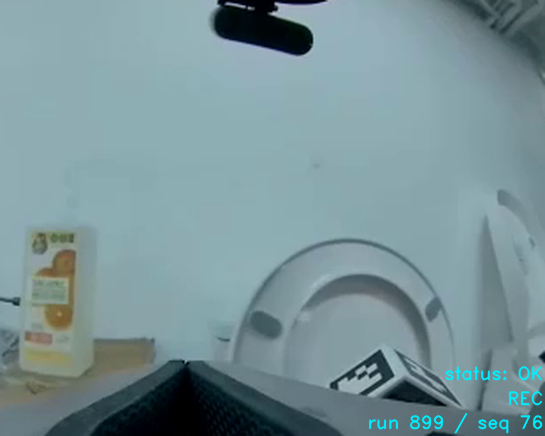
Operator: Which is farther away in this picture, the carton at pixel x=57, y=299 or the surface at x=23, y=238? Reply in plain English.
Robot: Looking at the carton at pixel x=57, y=299 and the surface at x=23, y=238, the one further back is the surface at x=23, y=238.
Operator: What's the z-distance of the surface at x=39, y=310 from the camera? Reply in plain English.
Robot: The range from the camera to the surface at x=39, y=310 is 23.7 cm.
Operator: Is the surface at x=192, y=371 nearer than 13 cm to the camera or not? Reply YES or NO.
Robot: YES
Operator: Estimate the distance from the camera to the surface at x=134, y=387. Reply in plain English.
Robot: Seen from the camera, the surface at x=134, y=387 lies at a depth of 6.8 cm.
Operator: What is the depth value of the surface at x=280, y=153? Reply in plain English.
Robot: The image puts the surface at x=280, y=153 at a depth of 65.5 cm.
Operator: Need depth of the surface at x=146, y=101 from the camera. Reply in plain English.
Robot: Looking through the camera, the surface at x=146, y=101 is about 57.6 cm away.
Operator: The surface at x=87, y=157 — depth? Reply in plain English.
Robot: Measured from the camera, the surface at x=87, y=157 is 48.8 cm away.
